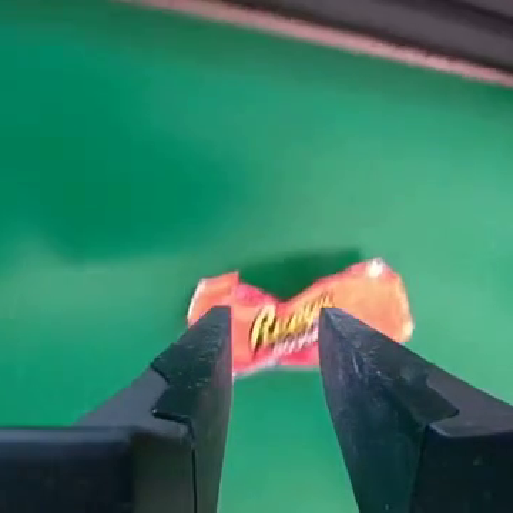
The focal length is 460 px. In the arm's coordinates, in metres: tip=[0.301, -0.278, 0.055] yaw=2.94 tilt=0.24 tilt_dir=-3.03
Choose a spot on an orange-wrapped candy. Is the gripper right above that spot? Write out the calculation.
Orange-wrapped candy: at (275, 325)
Going straight down, the gripper lands at: (235, 264)
Gap right in the image ≈ 0.011 m
Gap up in the image ≈ -0.017 m
Image right, in the arm's axes = (cos(yaw), sin(yaw)) = (cos(2.94), sin(2.94)) = (-0.980, 0.200)
Image up, in the arm's axes = (-sin(yaw), cos(yaw)) = (-0.200, -0.980)
Move = gap right * image right + gap up * image up = 0.011 * (-0.980, 0.200) + (-0.017) * (-0.200, -0.980) = (-0.007, 0.019) m
Goal = tip + move = (0.301, -0.278) + (-0.007, 0.019) = (0.294, -0.259) m
Length of the move = sqrt((-0.007)^2 + 0.019^2) = 0.02025 m
Lined up (within 0.02 m)? 0.02025 >= 0.02, so no
